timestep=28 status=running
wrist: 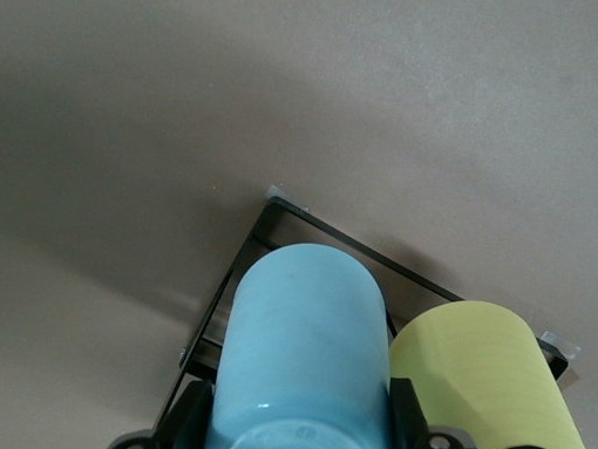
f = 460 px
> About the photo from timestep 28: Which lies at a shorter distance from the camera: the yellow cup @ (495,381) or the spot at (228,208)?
the yellow cup @ (495,381)
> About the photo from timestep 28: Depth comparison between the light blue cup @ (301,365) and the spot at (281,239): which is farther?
the spot at (281,239)
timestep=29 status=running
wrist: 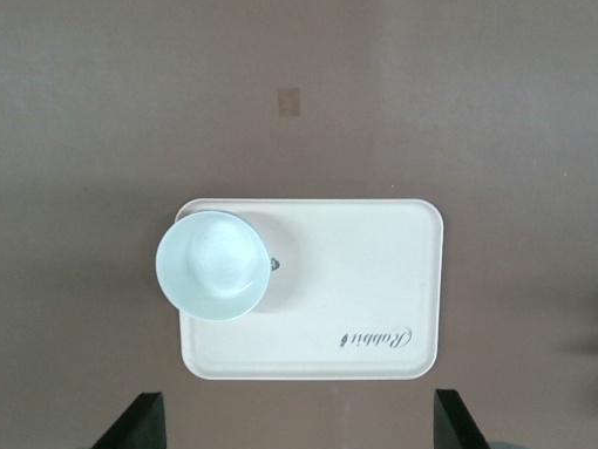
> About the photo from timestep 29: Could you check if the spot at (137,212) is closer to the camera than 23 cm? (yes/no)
no
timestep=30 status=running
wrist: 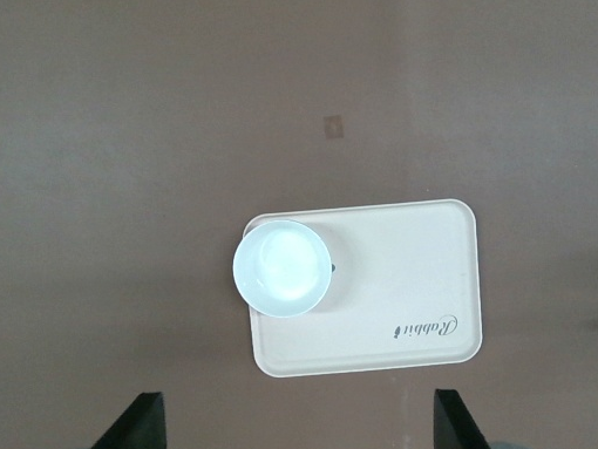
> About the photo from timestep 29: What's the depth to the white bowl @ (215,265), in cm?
approx. 51.9 cm
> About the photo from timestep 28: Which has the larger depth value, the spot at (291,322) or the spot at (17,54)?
the spot at (17,54)
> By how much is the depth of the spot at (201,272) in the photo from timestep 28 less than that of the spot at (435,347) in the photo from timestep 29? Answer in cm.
24.8 cm
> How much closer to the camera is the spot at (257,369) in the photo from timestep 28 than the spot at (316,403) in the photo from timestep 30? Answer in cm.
48.3 cm
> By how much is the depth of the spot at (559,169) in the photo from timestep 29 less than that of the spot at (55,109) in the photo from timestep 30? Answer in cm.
11.4 cm
